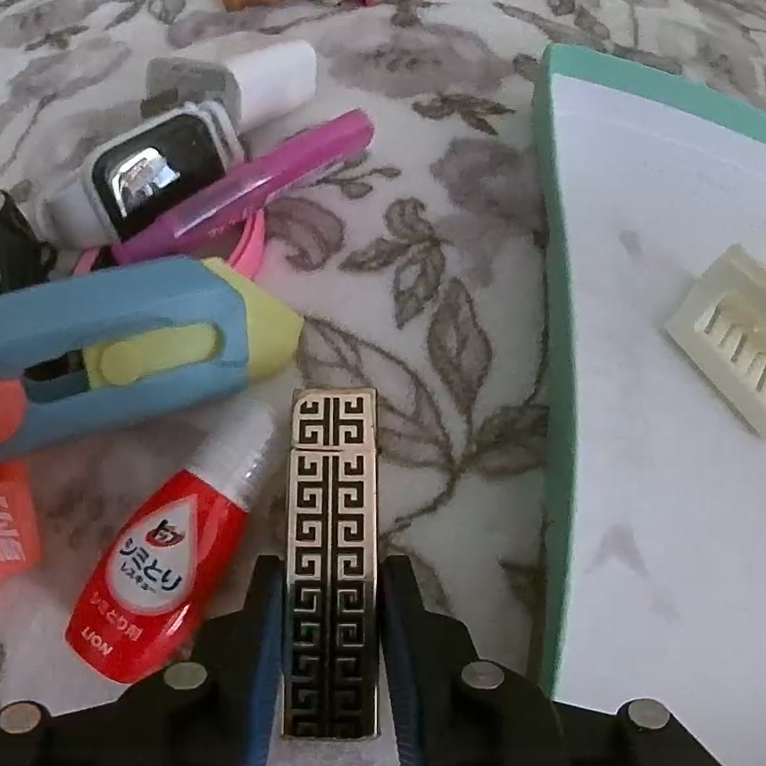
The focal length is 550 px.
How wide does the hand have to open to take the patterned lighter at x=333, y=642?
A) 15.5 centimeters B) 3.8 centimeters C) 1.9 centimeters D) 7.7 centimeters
C)
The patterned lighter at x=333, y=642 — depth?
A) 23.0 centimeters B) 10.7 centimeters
B)
